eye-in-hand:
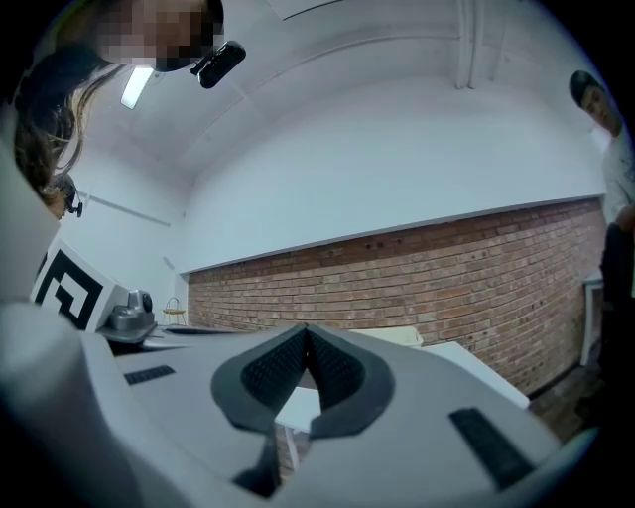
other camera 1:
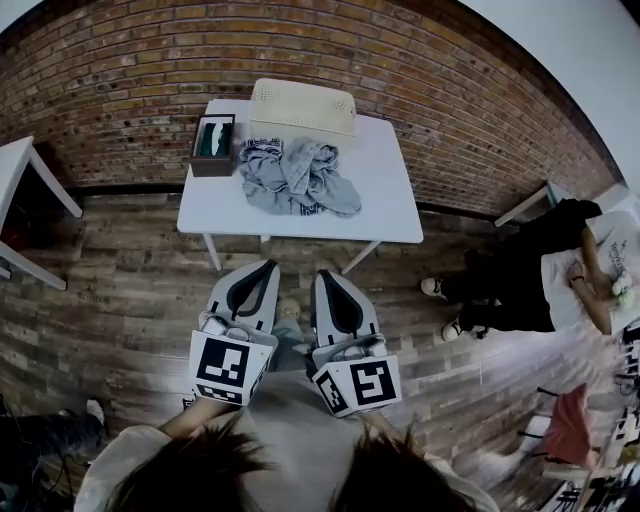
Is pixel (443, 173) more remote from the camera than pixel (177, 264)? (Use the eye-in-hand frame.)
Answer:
nope
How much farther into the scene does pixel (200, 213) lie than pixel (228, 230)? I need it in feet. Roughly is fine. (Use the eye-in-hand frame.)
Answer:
By about 1 ft.
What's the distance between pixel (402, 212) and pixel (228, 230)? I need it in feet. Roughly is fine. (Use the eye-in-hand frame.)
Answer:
Straight line: 4 ft.
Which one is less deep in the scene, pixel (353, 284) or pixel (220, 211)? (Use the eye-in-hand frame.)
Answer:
Pixel (353, 284), I think.
